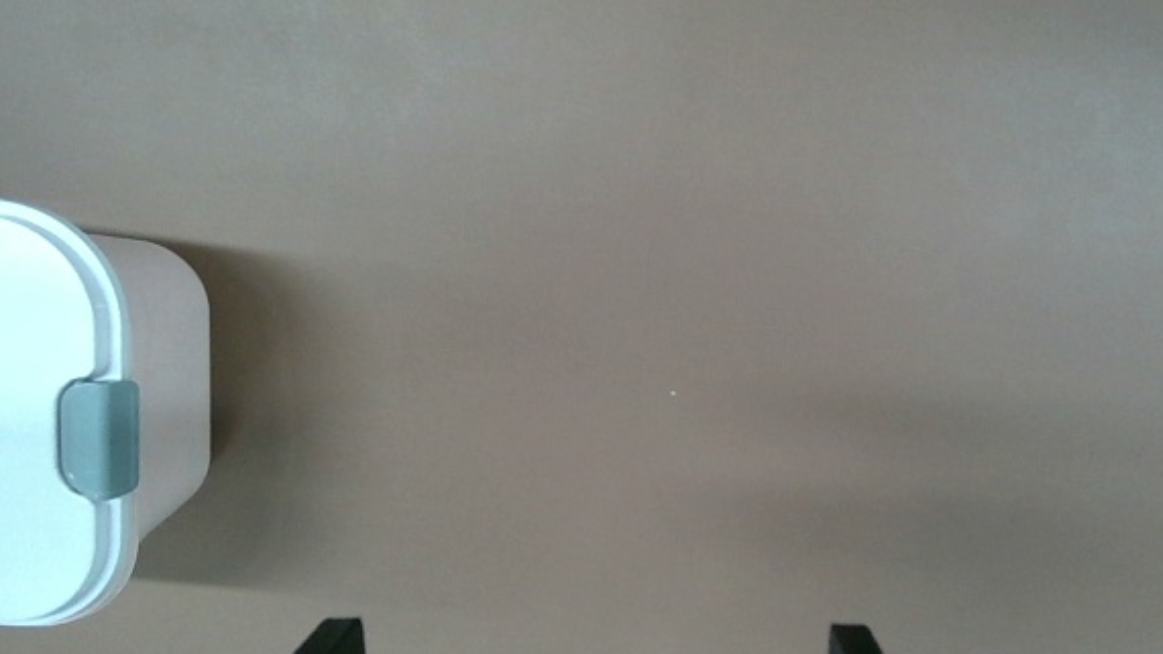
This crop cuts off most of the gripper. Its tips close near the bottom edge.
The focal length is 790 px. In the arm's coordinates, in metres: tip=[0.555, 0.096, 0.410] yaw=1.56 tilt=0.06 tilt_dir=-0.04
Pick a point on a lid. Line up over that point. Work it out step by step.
Lid: at (70, 404)
Where the gripper would land: (637, 340)
Gap right in the picture ~ -0.299 m
Gap up in the picture ~ -0.007 m
Picture right, in the arm's axes = (cos(yaw), sin(yaw)) = (cos(1.56), sin(1.56)) = (0.011, 1.000)
Picture up, in the arm's axes = (-sin(yaw), cos(yaw)) = (-1.000, 0.011)
Move = gap right * picture right + gap up * picture up = -0.299 * (0.011, 1.000) + (-0.007) * (-1.000, 0.011) = (0.004, -0.299) m
New position = tip + move = (0.555, 0.096) + (0.004, -0.299) = (0.559, -0.203) m
Length of the move = sqrt(0.004**2 + (-0.299)**2) = 0.299 m
Lined up already (within 0.02 m)? 0.299 >= 0.02, so no
